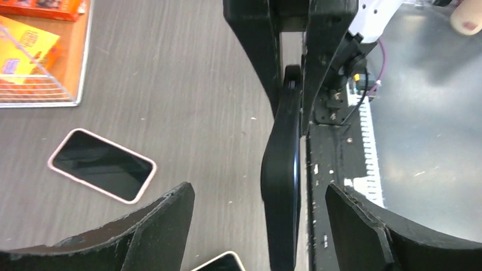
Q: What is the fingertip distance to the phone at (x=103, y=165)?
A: 386 mm
